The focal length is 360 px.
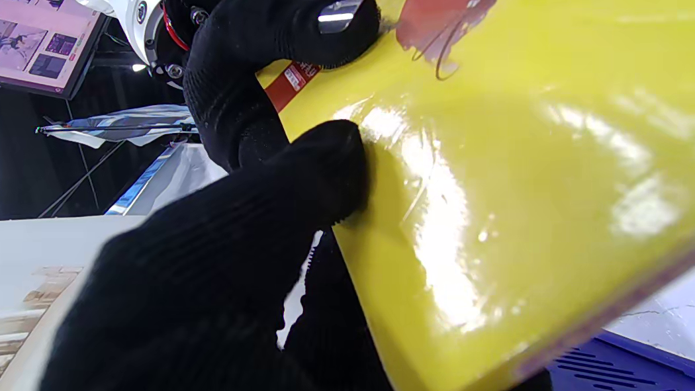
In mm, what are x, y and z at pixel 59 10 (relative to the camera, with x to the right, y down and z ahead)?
(-701, -452, 828)

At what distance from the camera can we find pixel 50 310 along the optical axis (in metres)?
0.765

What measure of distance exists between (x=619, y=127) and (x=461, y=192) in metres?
0.030

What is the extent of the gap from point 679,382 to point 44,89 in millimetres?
986

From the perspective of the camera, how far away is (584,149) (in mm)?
69

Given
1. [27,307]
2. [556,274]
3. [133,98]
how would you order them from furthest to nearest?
[133,98] → [27,307] → [556,274]

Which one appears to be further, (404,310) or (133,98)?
(133,98)

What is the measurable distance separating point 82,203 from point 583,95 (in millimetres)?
4929

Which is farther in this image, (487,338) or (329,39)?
(329,39)

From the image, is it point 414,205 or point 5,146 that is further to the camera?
point 5,146

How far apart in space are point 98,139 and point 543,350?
5.998ft

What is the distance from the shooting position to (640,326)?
21.0 cm

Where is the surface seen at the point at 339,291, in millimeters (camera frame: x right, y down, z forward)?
(-3, 27, 102)

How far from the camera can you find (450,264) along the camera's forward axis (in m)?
0.078

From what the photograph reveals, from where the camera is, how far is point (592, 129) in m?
0.069

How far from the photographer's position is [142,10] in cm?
20.1

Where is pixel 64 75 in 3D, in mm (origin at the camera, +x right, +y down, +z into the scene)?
(-608, -259, 733)

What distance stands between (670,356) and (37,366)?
91.5 centimetres

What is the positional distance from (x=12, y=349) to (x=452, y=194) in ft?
3.161

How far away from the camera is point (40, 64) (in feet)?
2.369

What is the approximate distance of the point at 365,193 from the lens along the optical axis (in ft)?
0.333

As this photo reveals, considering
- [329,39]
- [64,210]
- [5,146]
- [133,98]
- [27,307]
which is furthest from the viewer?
[133,98]

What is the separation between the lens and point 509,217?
0.240 ft
